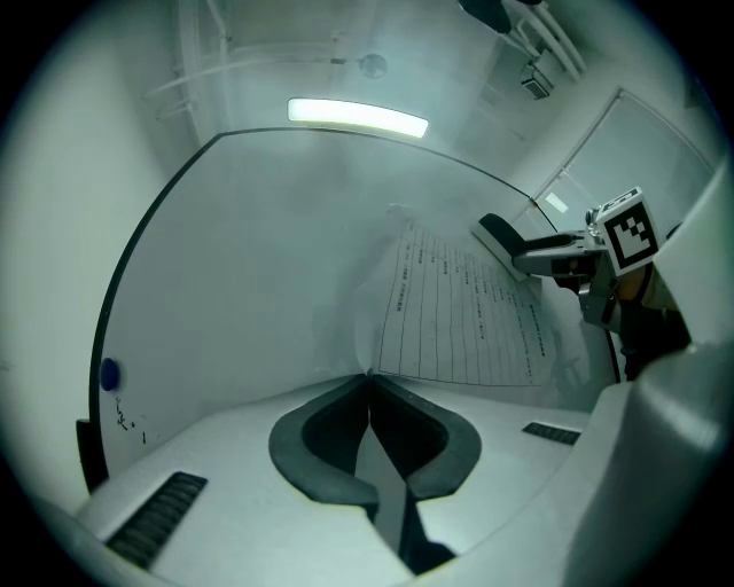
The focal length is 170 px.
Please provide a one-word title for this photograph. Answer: Whiteboard
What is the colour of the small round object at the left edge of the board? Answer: The small round object is blue.
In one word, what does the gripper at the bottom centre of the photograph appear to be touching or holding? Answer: Paper
Say the depth of the paper at pixel (459, 310). Use cm. Answer: It's about 16.9 cm away.
